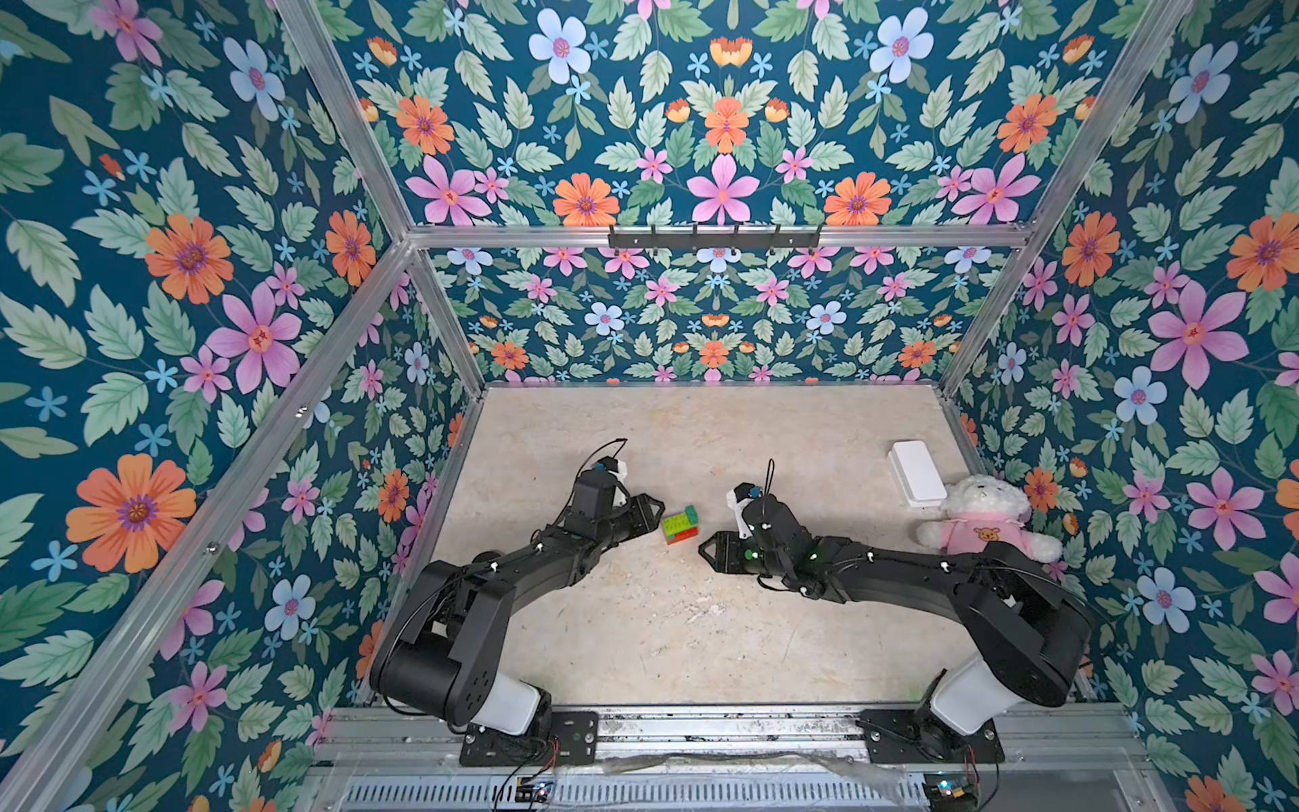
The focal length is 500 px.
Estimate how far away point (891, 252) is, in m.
0.998
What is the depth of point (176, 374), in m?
0.549
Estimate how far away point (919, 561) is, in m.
0.550
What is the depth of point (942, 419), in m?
1.166
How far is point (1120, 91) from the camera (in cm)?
75.1
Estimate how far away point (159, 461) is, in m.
0.533
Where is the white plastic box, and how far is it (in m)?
(913, 464), 1.017 m
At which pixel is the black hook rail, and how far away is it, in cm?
(655, 240), 94.4 cm
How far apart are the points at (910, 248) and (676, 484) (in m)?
0.671
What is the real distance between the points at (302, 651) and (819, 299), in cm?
111.5
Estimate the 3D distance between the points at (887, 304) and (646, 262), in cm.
53.5
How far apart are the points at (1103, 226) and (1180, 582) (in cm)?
56.2
